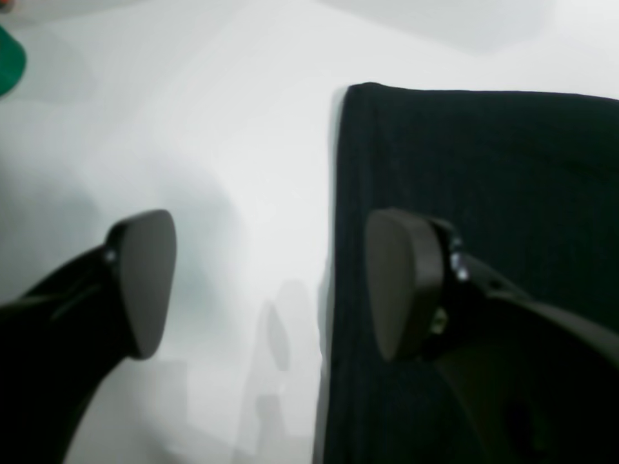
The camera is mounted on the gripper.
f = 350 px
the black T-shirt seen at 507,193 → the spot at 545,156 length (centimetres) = 2.9
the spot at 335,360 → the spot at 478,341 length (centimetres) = 13.1
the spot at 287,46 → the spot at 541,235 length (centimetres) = 19.3
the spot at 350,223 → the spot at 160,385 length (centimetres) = 14.8
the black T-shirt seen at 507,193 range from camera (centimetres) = 20.4
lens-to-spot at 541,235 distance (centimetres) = 19.8
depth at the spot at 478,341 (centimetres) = 7.2
